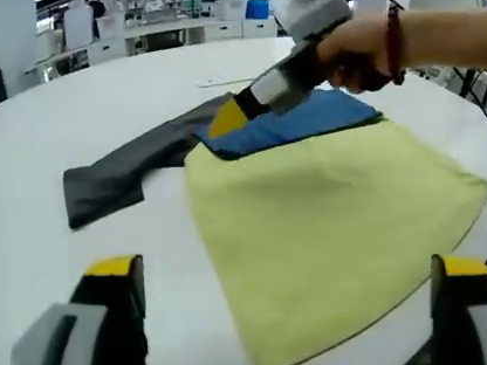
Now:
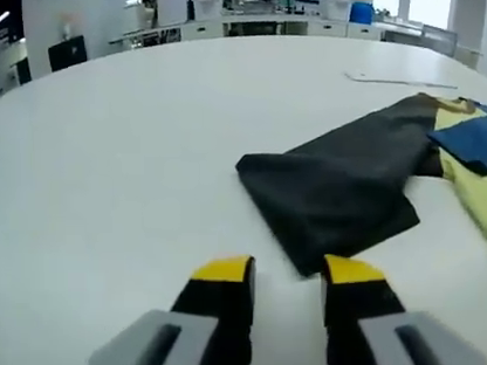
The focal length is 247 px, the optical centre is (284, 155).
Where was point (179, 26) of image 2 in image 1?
[86, 47]
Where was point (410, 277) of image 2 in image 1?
[168, 221]
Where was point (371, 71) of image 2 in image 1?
[222, 75]
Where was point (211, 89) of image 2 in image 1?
[92, 117]
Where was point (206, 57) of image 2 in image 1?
[96, 86]
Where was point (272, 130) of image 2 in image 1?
[119, 143]
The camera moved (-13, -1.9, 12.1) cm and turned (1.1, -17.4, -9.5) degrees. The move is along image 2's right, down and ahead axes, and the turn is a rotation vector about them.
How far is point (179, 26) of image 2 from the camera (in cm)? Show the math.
Same point in image 1: (86, 47)
Lens distortion: too large to triangulate
Depth: about 186.3 cm
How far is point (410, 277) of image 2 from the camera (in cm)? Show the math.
Same point in image 1: (168, 221)
Lens distortion: too large to triangulate
Depth: about 12.3 cm
